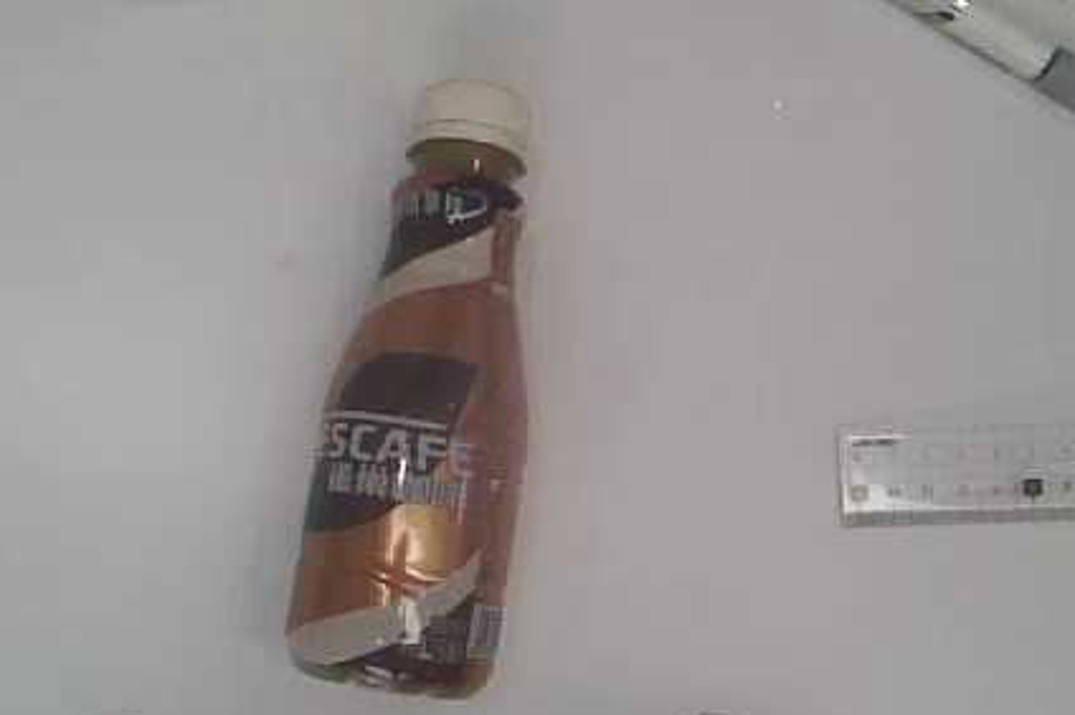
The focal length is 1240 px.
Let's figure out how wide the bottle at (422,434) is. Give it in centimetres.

roughly 5.0 centimetres

